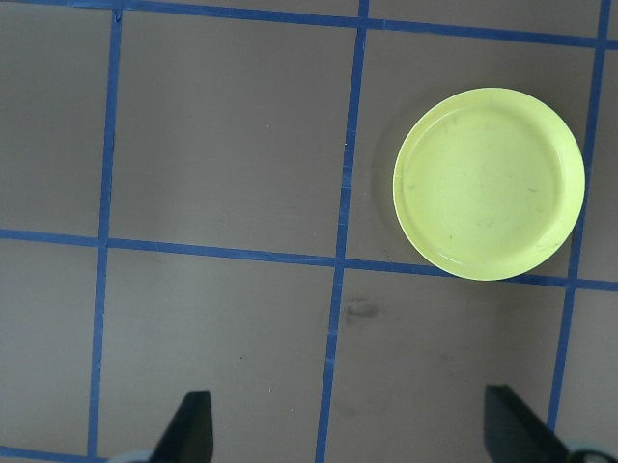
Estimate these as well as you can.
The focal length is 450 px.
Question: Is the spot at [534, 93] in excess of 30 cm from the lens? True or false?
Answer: true

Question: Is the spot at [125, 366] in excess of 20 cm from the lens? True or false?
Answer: true

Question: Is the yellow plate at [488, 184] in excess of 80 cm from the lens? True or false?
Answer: false

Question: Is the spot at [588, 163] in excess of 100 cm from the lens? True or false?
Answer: false

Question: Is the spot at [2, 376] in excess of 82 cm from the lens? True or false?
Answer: false

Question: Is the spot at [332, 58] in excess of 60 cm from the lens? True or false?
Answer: false

